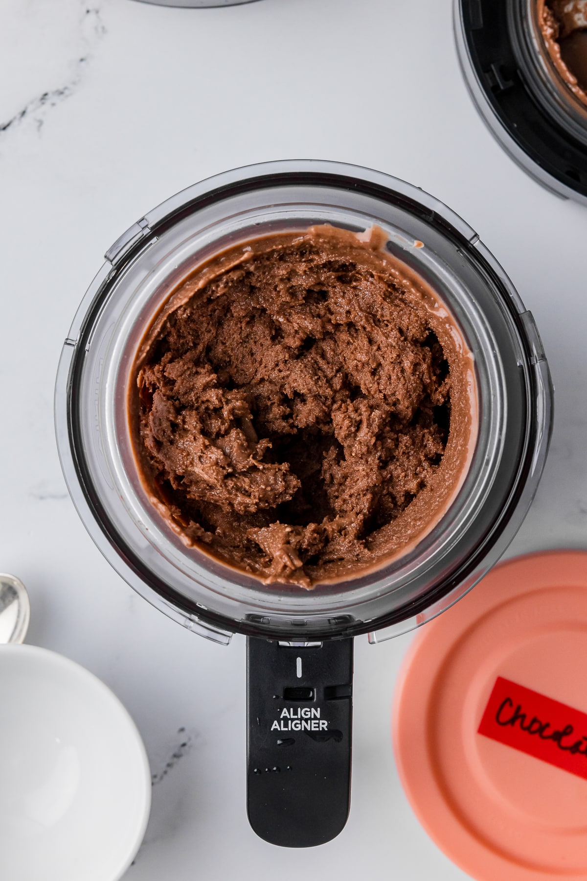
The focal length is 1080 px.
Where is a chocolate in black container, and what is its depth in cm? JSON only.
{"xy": [277, 609], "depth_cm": 28.8}
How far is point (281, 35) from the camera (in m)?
0.324
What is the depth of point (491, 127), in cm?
32.1
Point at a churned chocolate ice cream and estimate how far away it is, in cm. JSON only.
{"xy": [304, 405], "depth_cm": 30.1}
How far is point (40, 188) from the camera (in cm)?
32.7
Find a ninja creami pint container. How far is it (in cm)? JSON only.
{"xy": [304, 435], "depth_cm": 30.9}
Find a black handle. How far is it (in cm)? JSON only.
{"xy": [299, 741], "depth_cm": 29.6}
